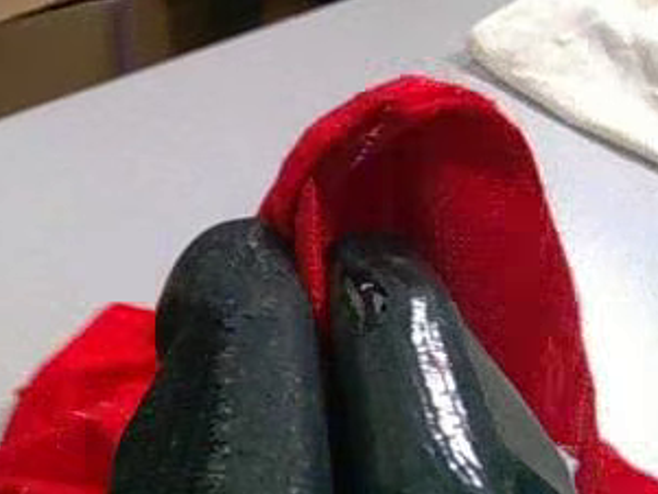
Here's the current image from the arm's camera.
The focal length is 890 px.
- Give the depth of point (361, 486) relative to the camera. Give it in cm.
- It's 6.2cm away.
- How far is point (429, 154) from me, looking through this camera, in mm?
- It's roughly 97mm from the lens.
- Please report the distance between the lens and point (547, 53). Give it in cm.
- The depth is 60.0cm.
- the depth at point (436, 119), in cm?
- It's roughly 9.4cm from the lens.
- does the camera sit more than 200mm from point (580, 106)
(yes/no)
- yes
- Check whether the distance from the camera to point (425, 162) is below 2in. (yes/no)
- no
